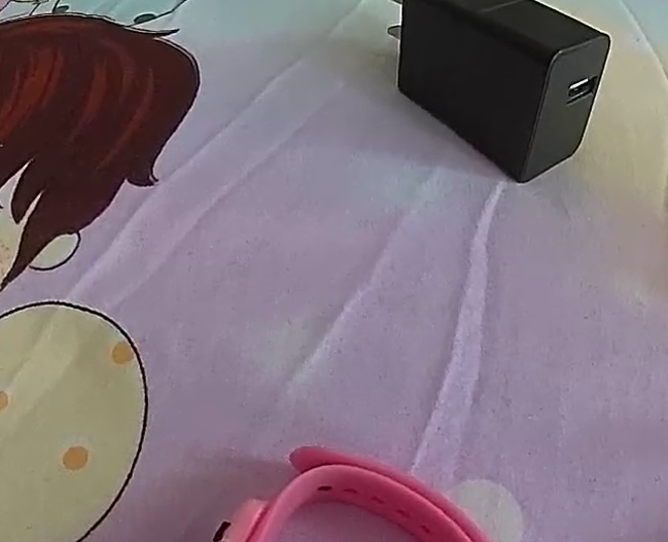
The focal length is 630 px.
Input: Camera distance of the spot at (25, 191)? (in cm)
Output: That's 15.7 cm.
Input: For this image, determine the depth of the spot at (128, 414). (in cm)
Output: The spot at (128, 414) sits about 12.5 cm away.
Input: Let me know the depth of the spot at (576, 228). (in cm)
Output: I'd say 15.8 cm.
